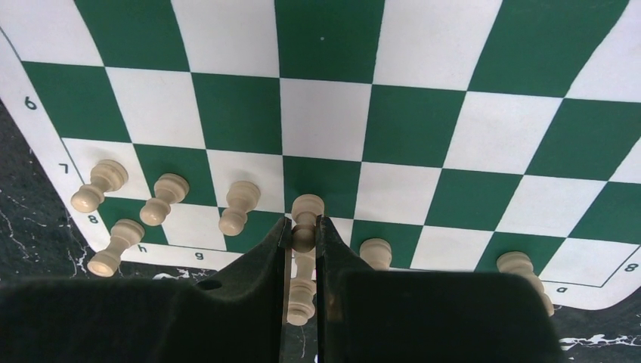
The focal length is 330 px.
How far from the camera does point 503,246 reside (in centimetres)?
17.7

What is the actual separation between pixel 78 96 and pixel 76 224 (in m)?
0.09

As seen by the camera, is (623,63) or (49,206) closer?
(623,63)

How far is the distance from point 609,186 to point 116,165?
0.24 metres

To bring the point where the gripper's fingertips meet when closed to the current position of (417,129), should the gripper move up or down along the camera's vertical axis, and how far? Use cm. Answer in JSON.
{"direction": "up", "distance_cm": 4.1}

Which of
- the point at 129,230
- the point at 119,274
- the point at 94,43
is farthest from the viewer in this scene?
the point at 119,274

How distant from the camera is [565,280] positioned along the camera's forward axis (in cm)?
19.0

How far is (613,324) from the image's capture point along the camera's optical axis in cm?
21.3

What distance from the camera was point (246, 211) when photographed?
6.45 inches

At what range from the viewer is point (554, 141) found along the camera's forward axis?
13.7 centimetres

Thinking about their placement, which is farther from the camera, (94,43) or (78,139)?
(78,139)

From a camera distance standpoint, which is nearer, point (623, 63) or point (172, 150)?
point (623, 63)

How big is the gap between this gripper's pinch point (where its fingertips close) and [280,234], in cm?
3.4

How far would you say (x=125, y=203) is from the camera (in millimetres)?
184

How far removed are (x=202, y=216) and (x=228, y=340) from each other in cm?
14.0

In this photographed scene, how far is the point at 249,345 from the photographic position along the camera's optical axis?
0.195 ft

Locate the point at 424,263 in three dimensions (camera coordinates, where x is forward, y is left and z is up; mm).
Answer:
(192, -61, -46)

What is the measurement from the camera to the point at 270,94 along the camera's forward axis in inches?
5.32

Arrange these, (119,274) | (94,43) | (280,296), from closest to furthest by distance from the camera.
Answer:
1. (280,296)
2. (94,43)
3. (119,274)

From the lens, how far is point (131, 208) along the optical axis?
0.19 meters

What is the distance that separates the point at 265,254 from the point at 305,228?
0.04 m

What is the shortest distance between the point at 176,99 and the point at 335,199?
8.7 centimetres

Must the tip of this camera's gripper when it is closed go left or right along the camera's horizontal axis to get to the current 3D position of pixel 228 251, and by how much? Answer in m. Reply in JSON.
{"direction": "left", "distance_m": 0.049}

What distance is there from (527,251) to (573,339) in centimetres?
11.0

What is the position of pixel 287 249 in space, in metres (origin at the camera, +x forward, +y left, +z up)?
(0.117, 0.012, -0.023)

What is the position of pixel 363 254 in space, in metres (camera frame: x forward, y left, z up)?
(0.180, -0.023, -0.038)

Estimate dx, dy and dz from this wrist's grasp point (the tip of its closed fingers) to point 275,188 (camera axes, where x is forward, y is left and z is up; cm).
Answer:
(1.8, 1.5, 1.6)
